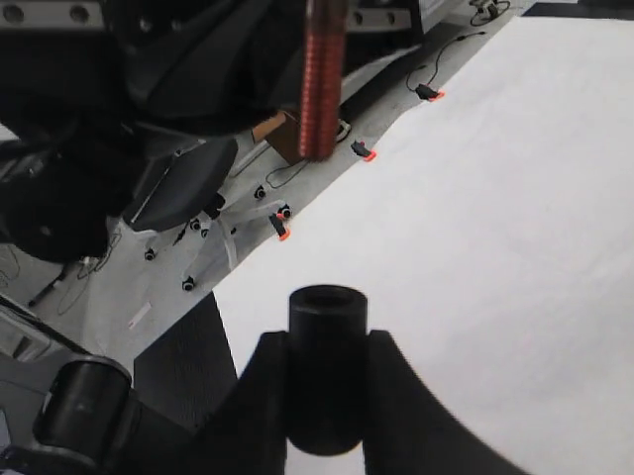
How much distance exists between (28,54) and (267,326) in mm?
494

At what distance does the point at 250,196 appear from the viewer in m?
2.670

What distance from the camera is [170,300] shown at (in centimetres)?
259.8

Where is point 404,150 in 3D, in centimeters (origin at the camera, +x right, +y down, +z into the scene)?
(10.8, -8.7, 64.0)

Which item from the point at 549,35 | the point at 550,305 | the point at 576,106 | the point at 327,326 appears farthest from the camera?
the point at 549,35

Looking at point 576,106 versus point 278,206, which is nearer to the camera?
point 576,106

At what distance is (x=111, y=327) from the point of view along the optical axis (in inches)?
111.93

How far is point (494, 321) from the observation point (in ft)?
1.301

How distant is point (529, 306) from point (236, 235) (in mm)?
2221

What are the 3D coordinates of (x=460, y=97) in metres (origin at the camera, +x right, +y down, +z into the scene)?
(0.181, -0.157, 0.642)

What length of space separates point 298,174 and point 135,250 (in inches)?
61.88

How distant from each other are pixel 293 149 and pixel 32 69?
7.915 ft

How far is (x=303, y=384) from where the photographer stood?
101 millimetres

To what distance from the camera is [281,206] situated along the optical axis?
7.761 ft

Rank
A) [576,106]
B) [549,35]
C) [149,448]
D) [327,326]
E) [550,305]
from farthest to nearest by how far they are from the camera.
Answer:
[549,35] > [576,106] > [149,448] > [550,305] > [327,326]

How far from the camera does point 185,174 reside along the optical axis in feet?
7.038

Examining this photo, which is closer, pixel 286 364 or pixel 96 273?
pixel 286 364

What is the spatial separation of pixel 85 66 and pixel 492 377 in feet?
1.142

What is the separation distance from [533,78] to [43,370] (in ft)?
1.931

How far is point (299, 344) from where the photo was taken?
0.335ft

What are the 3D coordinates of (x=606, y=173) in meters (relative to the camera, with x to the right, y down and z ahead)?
(0.245, -0.037, 0.423)

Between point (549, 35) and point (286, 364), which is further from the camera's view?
point (549, 35)

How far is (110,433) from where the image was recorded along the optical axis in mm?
406
